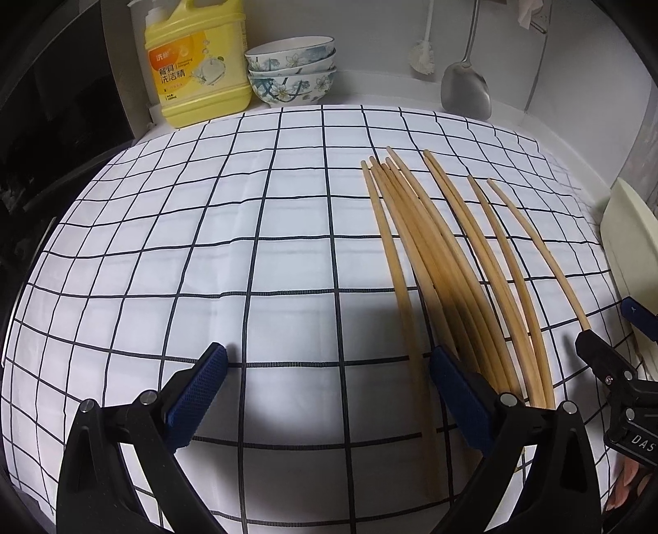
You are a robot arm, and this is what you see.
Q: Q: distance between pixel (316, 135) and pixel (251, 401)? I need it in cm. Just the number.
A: 23.4
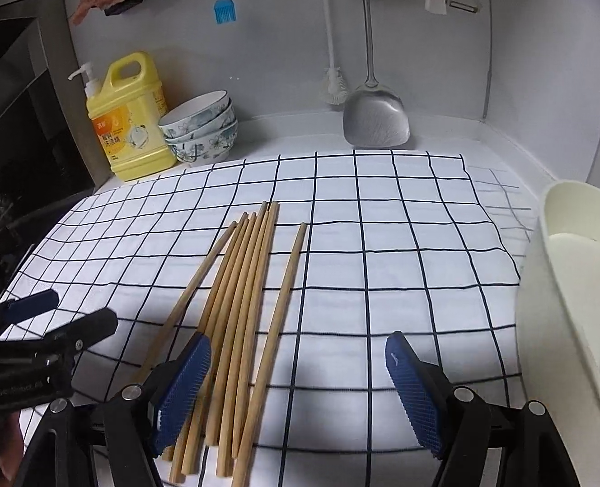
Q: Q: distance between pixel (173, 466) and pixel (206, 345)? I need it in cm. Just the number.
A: 9.6
